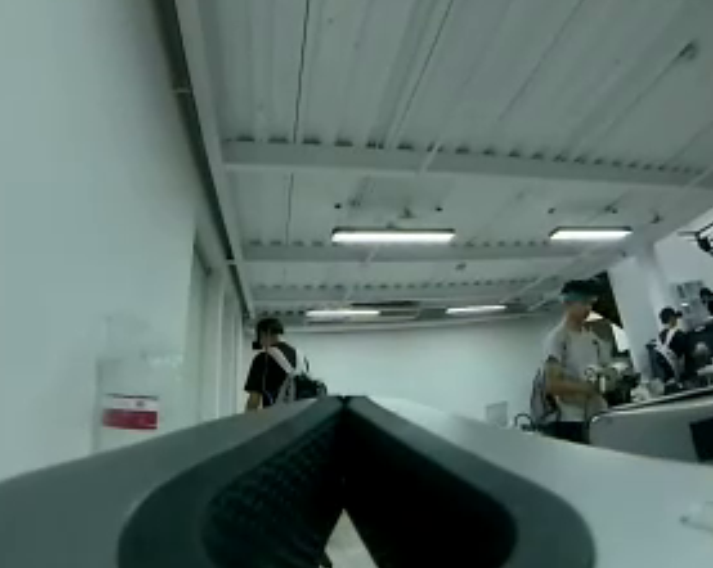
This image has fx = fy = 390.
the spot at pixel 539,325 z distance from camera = 5.42 metres
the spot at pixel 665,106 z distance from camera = 2.44 metres
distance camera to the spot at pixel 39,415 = 0.79 metres
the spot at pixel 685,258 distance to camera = 4.90 metres
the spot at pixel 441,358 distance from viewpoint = 5.17 metres
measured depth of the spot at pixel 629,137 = 2.80 metres
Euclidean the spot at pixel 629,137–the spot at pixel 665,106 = 0.41 metres
